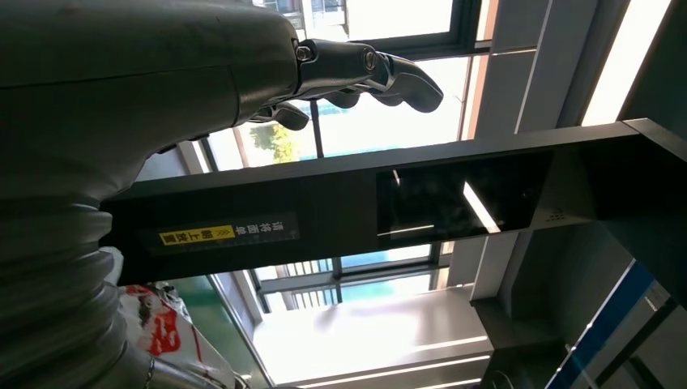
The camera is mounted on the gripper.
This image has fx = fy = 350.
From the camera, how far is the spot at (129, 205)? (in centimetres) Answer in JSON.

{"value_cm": 43.6}

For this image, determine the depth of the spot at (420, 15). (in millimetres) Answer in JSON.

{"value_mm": 2293}

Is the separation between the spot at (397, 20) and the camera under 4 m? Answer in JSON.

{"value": true}

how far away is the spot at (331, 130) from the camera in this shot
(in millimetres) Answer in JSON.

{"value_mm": 2775}

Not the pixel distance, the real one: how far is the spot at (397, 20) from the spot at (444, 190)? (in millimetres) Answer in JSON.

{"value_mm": 2195}

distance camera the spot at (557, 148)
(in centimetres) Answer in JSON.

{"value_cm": 42.9}

